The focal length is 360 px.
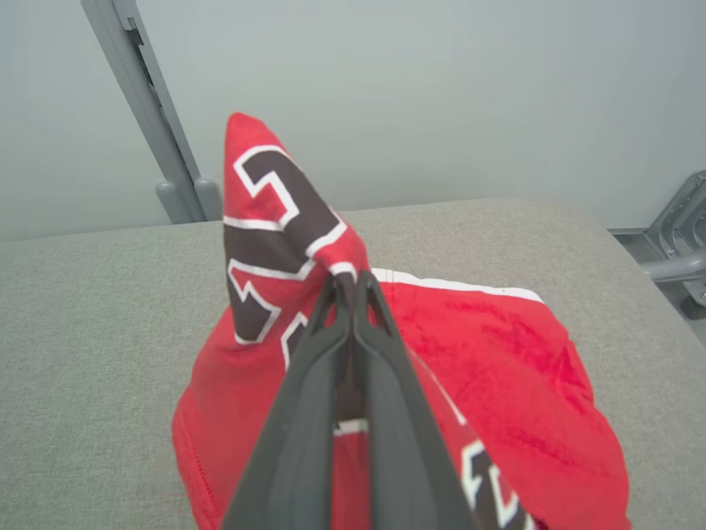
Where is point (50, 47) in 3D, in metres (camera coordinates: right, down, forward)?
(-0.415, -0.298, 0.470)

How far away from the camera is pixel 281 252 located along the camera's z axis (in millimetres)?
101

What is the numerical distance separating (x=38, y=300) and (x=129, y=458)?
19.4 centimetres

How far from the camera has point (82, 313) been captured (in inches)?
12.33

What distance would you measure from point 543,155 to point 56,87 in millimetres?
809

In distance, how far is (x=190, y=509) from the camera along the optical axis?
215 millimetres

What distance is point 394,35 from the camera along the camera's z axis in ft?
1.637

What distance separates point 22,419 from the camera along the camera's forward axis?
0.251 metres

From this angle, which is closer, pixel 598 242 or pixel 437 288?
pixel 437 288

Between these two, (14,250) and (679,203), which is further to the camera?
(679,203)

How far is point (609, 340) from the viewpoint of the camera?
0.970ft

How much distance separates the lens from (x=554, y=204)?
42.2cm

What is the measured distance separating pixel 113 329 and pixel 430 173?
56.2cm

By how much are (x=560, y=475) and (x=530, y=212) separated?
0.293m

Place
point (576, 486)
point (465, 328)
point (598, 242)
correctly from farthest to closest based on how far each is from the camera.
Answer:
1. point (598, 242)
2. point (465, 328)
3. point (576, 486)

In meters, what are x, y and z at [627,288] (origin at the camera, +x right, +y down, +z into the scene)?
(0.263, 0.022, 0.336)

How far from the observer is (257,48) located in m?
0.499

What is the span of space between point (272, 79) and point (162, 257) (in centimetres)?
32.7

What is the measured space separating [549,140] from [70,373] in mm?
747

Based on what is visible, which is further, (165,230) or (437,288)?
(165,230)

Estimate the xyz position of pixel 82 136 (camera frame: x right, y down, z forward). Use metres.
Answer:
(-0.438, -0.208, 0.570)

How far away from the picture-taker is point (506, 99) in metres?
0.580

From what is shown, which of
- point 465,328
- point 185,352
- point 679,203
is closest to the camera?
point 465,328
